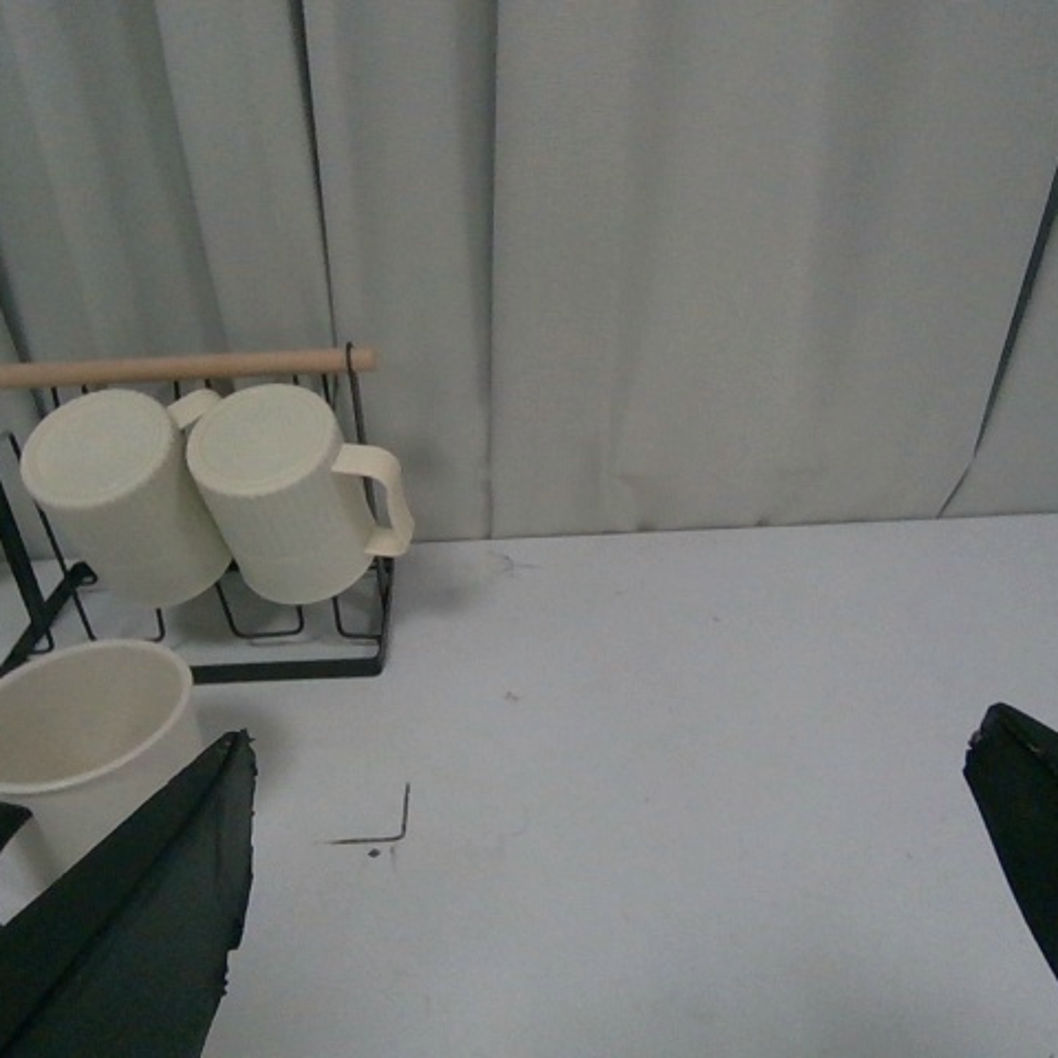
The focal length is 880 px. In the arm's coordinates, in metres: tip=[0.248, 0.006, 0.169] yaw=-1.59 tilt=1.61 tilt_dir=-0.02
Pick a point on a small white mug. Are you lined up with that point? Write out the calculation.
Small white mug: at (276, 472)
Spot straight below the gripper: below the picture
Gap right in the picture ≈ -0.121 m
Gap up in the picture ≈ 0.306 m
Picture right, in the arm's axes = (cos(yaw), sin(yaw)) = (cos(-1.59), sin(-1.59)) = (-0.019, -1.000)
Picture up, in the arm's axes = (-sin(yaw), cos(yaw)) = (1.000, -0.019)
Move = gap right × picture right + gap up × picture up = -0.121 × (-0.019, -1.000) + 0.306 × (1.000, -0.019) = (0.308, 0.115) m
New position = tip + move = (0.248, 0.006) + (0.308, 0.115) = (0.556, 0.121) m
Length of the move = √(0.308² + 0.115²) = 0.329 m
Lined up (within 0.02 m)? 0.329 ≥ 0.02, so no
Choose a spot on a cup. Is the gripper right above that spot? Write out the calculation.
Cup: at (104, 457)
Spot straight below the gripper: below the picture
Gap right in the picture ≈ -0.205 m
Gap up in the picture ≈ 0.311 m
Picture right, in the arm's axes = (cos(yaw), sin(yaw)) = (cos(-1.59), sin(-1.59)) = (-0.019, -1.000)
Picture up, in the arm's axes = (-sin(yaw), cos(yaw)) = (1.000, -0.019)
Move = gap right × picture right + gap up × picture up = -0.205 × (-0.019, -1.000) + 0.311 × (1.000, -0.019) = (0.315, 0.199) m
New position = tip + move = (0.248, 0.006) + (0.315, 0.199) = (0.563, 0.205) m
Length of the move = √(0.315² + 0.199²) = 0.373 m
Lined up (within 0.02 m)? 0.373 ≥ 0.02, so no
